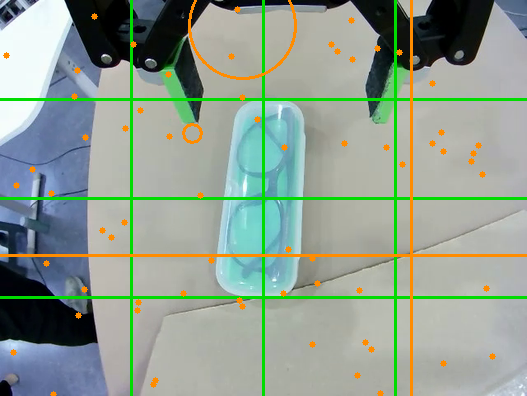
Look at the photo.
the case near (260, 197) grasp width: 61 millimeters
